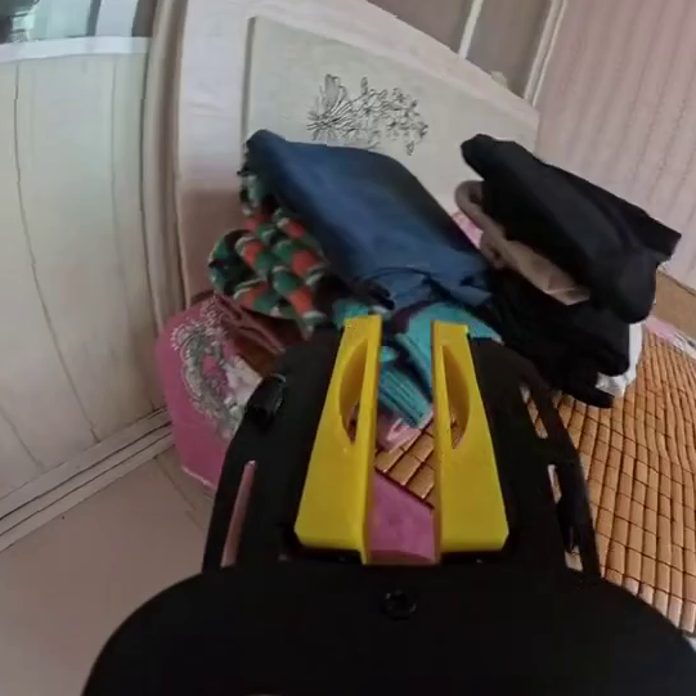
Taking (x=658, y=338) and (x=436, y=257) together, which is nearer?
(x=436, y=257)

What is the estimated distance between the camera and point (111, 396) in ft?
2.99

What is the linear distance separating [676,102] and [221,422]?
2729mm

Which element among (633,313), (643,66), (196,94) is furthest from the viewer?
(643,66)

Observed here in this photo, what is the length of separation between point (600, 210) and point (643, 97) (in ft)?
6.90

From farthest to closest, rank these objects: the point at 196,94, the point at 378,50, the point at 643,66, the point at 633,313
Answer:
the point at 643,66 → the point at 378,50 → the point at 196,94 → the point at 633,313

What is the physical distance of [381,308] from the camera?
35.7 centimetres

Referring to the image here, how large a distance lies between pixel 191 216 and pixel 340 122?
40.6cm

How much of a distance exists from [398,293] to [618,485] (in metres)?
0.48

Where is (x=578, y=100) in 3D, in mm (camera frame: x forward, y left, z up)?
(1639, -1415, 1589)

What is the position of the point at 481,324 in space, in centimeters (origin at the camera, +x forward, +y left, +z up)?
(47.2, -18.3, 3.1)

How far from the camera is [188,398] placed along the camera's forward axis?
25.55 inches

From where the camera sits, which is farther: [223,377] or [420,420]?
[223,377]

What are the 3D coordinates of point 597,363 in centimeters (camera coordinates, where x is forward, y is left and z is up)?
(46.5, -37.8, -3.0)

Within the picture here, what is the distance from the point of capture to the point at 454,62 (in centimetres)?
97.7

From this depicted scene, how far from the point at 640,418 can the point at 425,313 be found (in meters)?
0.58

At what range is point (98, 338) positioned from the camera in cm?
79.8

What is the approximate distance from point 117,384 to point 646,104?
2.91m

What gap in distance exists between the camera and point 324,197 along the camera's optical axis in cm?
38.5

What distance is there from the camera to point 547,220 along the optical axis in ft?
1.26

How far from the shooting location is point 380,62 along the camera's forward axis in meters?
0.75

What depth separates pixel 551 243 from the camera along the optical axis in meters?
0.39
